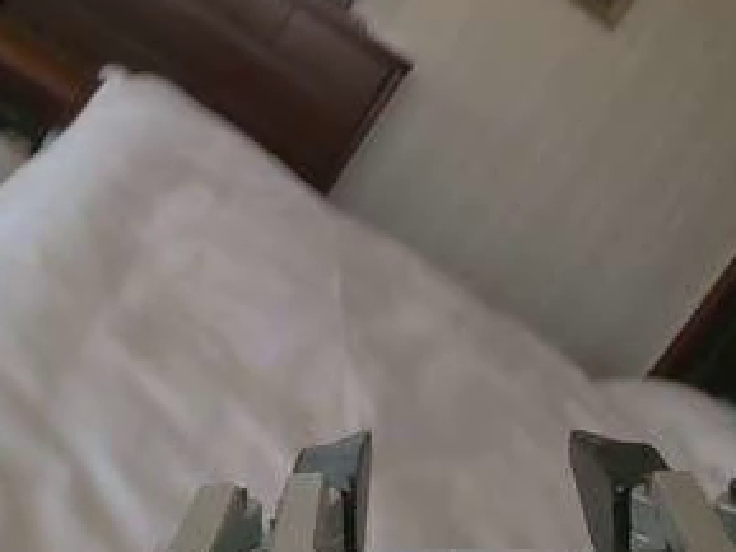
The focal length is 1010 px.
[request] What's the depth to the spot at (571,161) (meters)? Reply in plain English.
[reply] Around 3.66 m.
[request] Figure out whether the dresser at pixel (202,34) or the spot at (273,393) is nearer the camera. Reply in plain English.
[reply] The spot at (273,393) is the nearer one.
[request] The spot at (480,420) and the spot at (538,192): which one is nearer to the camera? Reply in plain English.
[reply] That's the spot at (480,420).
[request] What's the range from the camera to the spot at (469,156) (meters)? Reply in plain English.
[reply] The camera is 3.62 m from the spot at (469,156).
